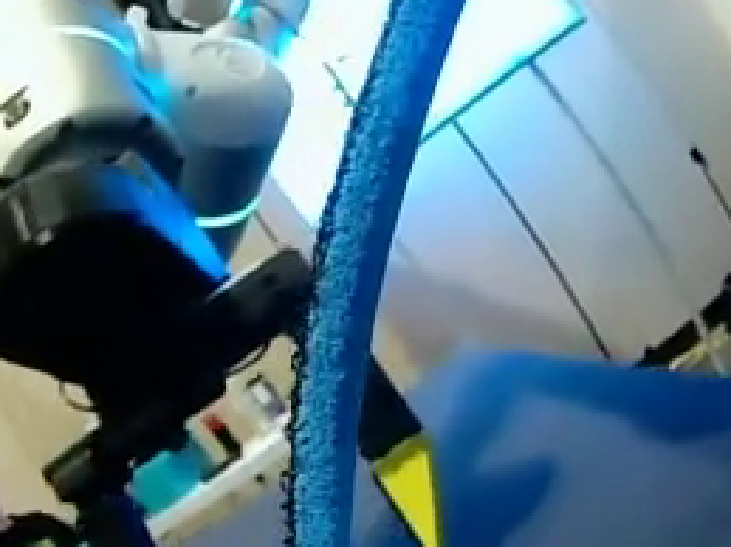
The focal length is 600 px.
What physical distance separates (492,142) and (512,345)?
0.762m

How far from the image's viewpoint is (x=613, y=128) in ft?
7.084

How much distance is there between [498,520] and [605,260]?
78.20 inches

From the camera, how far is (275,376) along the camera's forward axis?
2.102 m

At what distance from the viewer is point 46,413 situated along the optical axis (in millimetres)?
2511

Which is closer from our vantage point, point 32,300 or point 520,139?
point 32,300

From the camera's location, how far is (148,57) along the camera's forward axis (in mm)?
314

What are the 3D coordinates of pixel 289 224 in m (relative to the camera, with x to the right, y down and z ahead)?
(-0.287, -0.189, 2.250)

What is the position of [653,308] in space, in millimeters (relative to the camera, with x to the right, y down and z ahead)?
(1143, 113, 2176)

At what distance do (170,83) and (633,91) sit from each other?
2.303 metres

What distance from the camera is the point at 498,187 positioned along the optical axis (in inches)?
85.55

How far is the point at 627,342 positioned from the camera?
7.148 ft

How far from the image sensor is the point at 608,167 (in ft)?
5.039

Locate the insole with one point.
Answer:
(379,221)

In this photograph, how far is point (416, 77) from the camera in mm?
62

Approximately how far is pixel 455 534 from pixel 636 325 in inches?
80.13

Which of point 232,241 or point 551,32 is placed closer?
point 232,241

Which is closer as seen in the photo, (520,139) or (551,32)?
(551,32)
